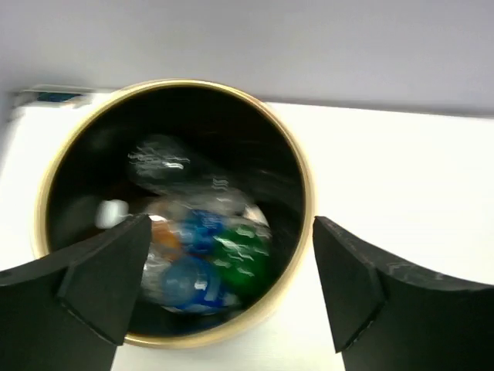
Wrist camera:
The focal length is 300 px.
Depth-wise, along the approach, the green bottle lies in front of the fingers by 2.3 in.
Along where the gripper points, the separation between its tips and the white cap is 4.0 in.
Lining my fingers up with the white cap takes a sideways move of 5.2 in to the left.
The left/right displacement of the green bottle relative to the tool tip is 0.4 in to the right.
